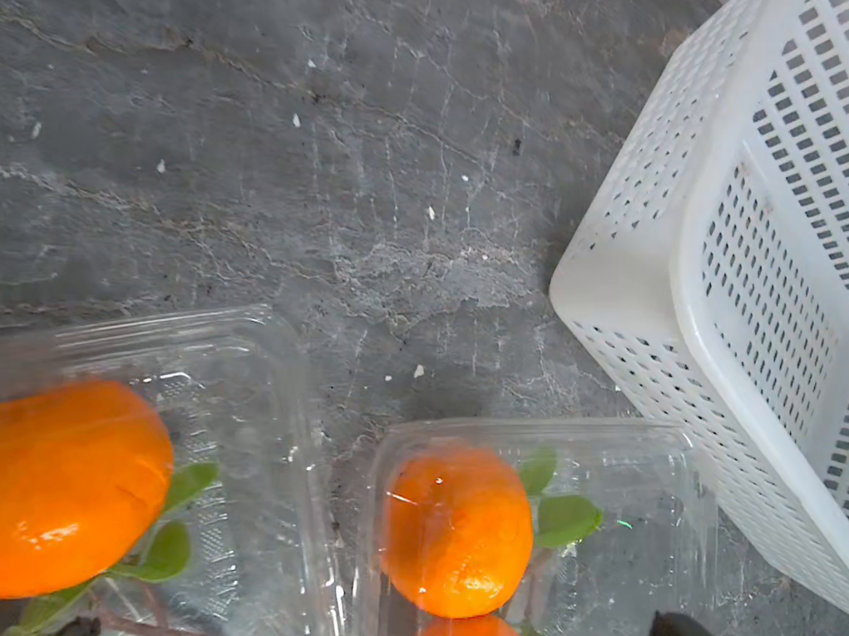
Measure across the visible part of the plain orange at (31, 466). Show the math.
Actual span ≈ 4.9 cm
Edges: (14, 400), (63, 587)
Apparent span = √((63 − 14)² + (587 − 400)²) = 193 px
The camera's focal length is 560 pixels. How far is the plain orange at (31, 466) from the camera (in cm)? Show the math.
Distance from the camera = focal length × actual span / apparent span = 560 × 4.9 / 193 = 14.2 cm
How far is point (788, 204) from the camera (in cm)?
39.7
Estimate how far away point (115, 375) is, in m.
0.20
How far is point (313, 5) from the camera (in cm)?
23.5
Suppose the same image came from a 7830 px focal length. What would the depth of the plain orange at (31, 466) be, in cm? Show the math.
Distance from the camera = focal length × actual span / apparent span = 7830 × 4.9 / 193 = 198.8 cm
